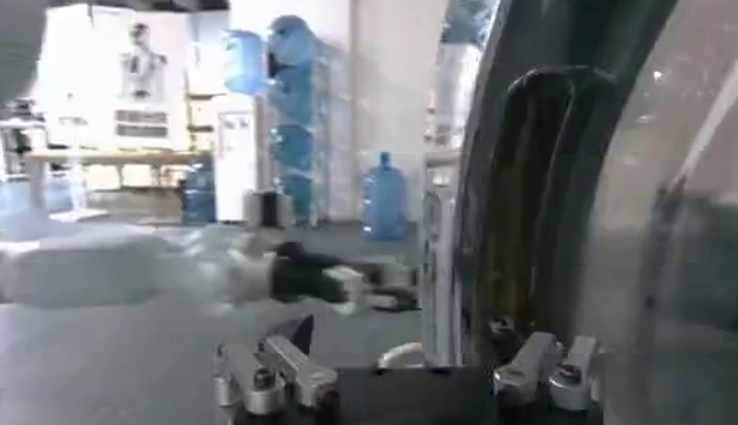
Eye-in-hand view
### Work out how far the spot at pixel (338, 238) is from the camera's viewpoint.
Approximately 2.54 m.

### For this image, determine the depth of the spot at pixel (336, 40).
About 2.87 m from the camera.

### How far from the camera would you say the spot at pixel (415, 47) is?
It's about 2.78 m away.

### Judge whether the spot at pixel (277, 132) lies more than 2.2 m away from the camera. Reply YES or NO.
YES

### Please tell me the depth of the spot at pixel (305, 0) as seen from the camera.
2.88 m from the camera.

